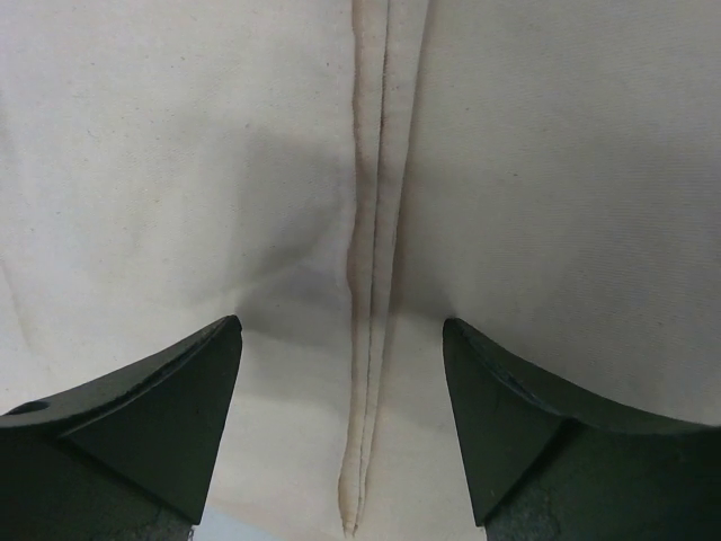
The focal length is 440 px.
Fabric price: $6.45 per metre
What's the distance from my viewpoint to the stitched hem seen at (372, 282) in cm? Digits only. 15
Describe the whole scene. Two dark gripper fingers reach in from the lower corners over a pale, cream-coloured cloth. A narrow raised strip of folded fabric runs down the middle, between the fingers. The cloth fills nearly all of the view, with soft shadows across it.
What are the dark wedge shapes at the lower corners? They are the fingers of the gripper.
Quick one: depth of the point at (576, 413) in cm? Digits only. 7
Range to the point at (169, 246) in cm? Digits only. 15
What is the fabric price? $6.45 per metre
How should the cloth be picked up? Gently pinch the raised fold.
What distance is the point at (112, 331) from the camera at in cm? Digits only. 19
